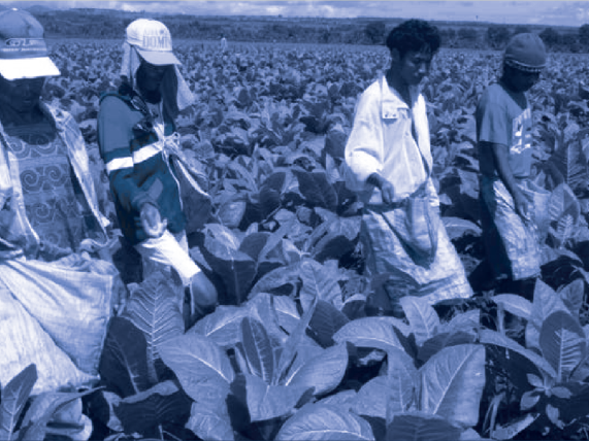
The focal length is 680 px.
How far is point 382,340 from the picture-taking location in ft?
7.88

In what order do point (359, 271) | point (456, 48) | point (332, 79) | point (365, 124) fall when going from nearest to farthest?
point (365, 124) < point (359, 271) < point (332, 79) < point (456, 48)

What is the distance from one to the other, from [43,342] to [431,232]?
5.75 feet

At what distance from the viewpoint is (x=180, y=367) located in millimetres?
2125

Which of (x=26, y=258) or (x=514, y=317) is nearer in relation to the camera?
(x=26, y=258)

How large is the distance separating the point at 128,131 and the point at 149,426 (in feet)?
3.34

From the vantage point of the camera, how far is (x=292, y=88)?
11.9 meters

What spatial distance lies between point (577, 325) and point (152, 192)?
1565 millimetres

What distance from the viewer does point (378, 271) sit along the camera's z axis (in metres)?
3.20

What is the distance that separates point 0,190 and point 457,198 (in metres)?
3.34

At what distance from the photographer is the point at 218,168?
5406 mm

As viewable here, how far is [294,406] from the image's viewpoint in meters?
2.11

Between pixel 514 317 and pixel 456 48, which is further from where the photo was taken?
pixel 456 48

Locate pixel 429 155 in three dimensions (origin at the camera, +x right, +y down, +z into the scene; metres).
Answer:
(0.61, -0.30, 3.10)

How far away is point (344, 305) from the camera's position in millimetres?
2751

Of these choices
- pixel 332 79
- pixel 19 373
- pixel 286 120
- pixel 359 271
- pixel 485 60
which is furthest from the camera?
pixel 485 60

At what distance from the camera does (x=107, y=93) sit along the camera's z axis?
8.07 feet

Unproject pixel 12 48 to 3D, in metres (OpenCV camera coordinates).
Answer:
(-0.81, -0.49, 1.96)

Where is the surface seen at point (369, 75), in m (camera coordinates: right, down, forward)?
(1.59, -3.07, 14.48)

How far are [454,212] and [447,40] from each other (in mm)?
38510

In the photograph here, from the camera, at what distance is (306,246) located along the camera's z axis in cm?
378

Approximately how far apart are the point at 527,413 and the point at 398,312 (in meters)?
0.93

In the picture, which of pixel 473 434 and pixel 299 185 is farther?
pixel 299 185
